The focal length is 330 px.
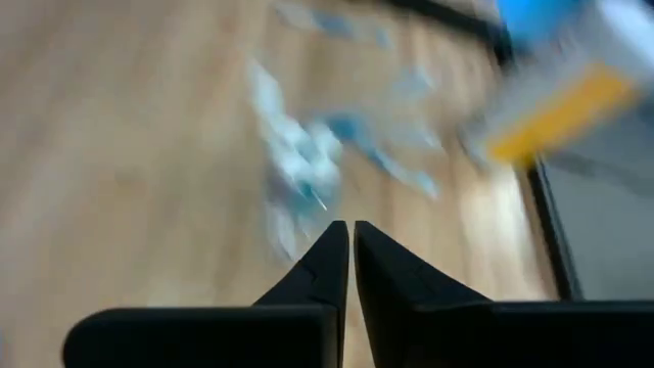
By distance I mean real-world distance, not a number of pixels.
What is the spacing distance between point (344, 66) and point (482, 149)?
225 millimetres

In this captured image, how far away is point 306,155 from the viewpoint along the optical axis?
0.890 ft

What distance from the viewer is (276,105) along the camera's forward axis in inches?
16.07

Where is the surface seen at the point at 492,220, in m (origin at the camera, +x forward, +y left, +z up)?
(0.436, -0.219, -0.052)

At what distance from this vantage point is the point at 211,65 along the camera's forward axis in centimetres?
40.5

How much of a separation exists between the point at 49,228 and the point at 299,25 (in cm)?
39.5

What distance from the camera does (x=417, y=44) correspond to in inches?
22.18

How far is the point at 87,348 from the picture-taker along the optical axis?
0.036 metres

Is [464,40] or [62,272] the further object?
[464,40]

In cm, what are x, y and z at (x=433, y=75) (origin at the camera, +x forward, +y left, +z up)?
(53.8, -17.6, 17.1)

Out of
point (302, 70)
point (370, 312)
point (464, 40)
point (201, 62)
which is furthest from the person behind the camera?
point (464, 40)

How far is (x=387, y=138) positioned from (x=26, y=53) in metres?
0.409

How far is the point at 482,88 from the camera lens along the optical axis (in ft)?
1.855

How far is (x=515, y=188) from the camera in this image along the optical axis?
1.569 feet

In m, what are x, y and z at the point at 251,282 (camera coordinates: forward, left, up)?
(0.306, 0.068, -0.094)

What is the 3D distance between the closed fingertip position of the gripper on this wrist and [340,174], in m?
0.285

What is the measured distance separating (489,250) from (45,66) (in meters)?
0.536

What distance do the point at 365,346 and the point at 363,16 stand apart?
1.604 feet

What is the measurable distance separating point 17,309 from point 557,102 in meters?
0.530

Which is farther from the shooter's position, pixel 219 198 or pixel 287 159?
pixel 219 198

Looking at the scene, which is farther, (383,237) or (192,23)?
(192,23)

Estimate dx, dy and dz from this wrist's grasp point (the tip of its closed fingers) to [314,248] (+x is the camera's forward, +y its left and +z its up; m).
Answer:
(-0.026, 0.013, 0.001)

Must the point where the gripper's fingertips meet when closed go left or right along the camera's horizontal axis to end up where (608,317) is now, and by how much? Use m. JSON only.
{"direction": "right", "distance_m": 0.020}

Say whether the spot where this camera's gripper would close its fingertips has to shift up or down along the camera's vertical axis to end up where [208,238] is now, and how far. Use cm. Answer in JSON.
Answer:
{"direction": "down", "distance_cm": 3.6}

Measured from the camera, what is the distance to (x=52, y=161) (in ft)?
0.978

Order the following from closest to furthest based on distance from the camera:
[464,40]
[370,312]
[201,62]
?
[370,312], [201,62], [464,40]

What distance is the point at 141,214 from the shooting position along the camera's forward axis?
302mm
